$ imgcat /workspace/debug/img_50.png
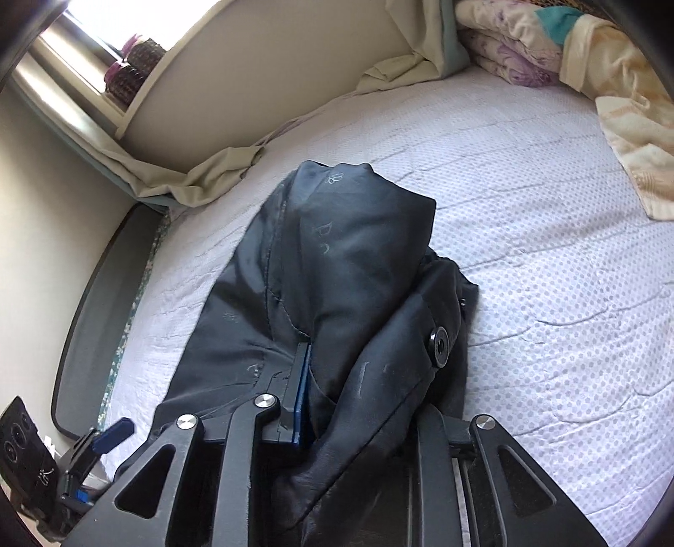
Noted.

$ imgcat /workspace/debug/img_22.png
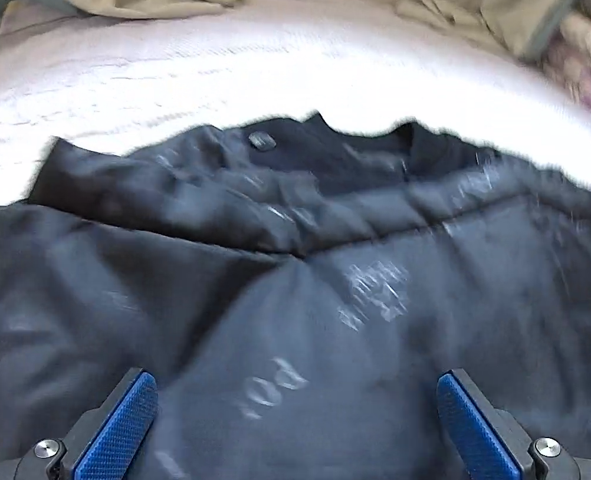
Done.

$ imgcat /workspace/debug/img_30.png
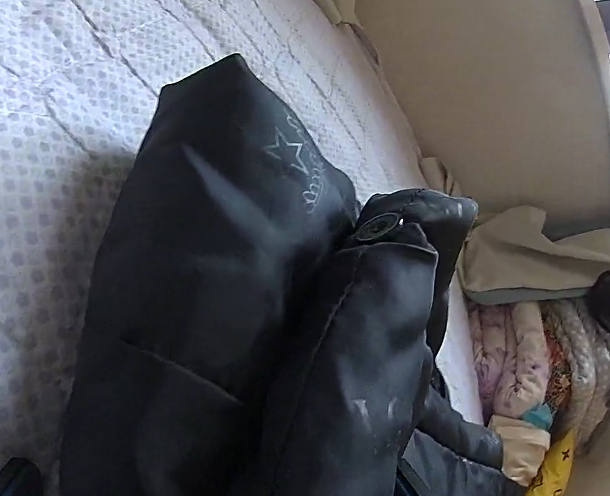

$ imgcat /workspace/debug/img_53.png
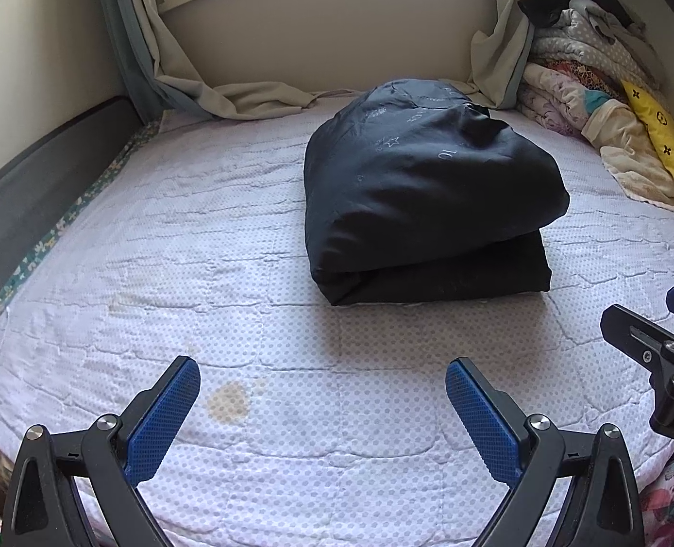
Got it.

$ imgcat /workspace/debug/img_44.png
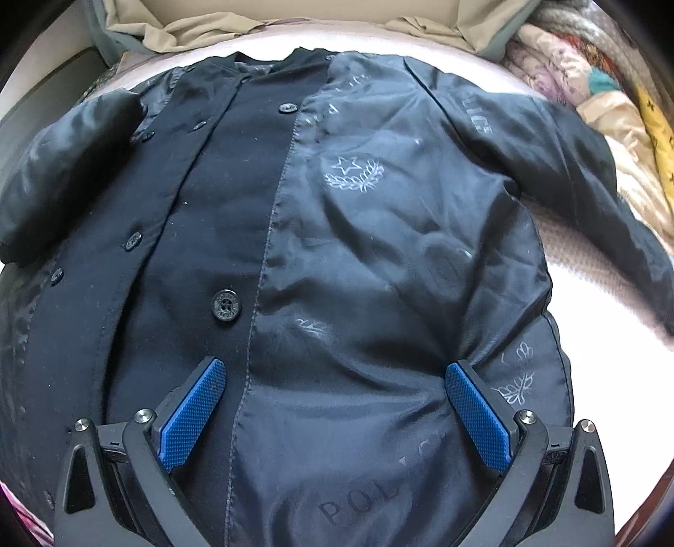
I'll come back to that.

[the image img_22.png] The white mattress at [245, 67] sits 41.2 cm from the camera.
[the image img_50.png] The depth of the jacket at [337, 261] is 9.5 cm.
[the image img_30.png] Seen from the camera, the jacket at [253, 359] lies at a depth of 9.1 cm.
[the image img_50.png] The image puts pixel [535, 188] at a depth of 18.8 cm.
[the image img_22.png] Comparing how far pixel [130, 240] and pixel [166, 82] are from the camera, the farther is pixel [166, 82].
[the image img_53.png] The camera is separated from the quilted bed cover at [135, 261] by 36.6 cm.
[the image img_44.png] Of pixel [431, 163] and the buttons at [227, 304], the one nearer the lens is the buttons at [227, 304].
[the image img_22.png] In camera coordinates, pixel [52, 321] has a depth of 10.7 cm.
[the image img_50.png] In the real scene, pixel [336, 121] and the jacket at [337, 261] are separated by 60.8 cm, point to point.
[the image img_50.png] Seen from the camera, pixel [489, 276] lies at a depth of 18.8 cm.
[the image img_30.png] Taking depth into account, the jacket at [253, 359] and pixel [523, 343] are 94.2 cm apart.
